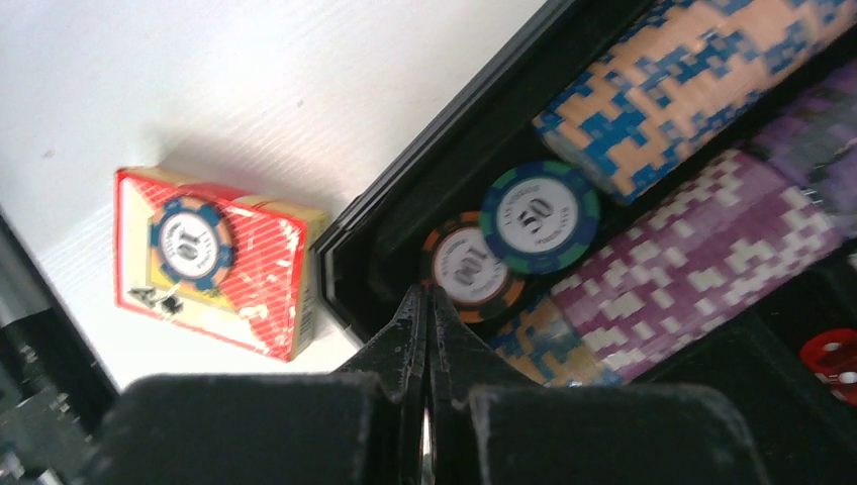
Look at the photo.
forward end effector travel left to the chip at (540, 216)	0.7in.
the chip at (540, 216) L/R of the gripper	Right.
